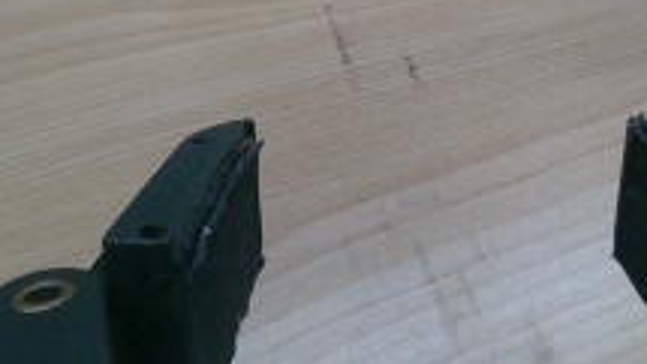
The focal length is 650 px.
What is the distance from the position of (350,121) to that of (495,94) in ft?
0.16

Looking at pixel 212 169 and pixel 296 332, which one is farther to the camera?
pixel 296 332

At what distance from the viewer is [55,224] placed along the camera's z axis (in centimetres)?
19.9

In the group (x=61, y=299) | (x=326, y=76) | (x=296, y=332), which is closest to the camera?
(x=61, y=299)

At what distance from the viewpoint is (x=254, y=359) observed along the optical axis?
0.578ft

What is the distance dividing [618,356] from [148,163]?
0.15 metres

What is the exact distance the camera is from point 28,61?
0.759 feet

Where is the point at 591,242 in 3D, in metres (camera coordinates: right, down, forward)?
(0.077, 0.017, 0.184)

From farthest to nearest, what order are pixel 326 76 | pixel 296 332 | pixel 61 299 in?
pixel 326 76
pixel 296 332
pixel 61 299

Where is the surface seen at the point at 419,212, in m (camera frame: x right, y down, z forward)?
(0.029, 0.009, 0.193)

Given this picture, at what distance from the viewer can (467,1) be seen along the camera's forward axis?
23.2 cm

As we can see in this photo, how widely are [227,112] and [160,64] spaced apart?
0.107 ft

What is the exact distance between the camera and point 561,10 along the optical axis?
8.92 inches

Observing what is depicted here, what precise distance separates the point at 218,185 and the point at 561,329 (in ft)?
0.40

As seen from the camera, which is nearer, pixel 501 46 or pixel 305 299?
pixel 305 299

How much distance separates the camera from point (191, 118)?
0.21 metres

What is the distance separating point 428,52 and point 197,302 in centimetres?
16.4

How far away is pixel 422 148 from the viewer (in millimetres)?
203

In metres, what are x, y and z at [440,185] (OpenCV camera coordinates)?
(0.036, 0.001, 0.196)

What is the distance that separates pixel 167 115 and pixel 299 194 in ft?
0.17

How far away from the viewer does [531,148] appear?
0.655ft

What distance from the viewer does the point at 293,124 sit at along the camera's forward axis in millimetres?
211

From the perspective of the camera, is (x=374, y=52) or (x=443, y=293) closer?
(x=443, y=293)
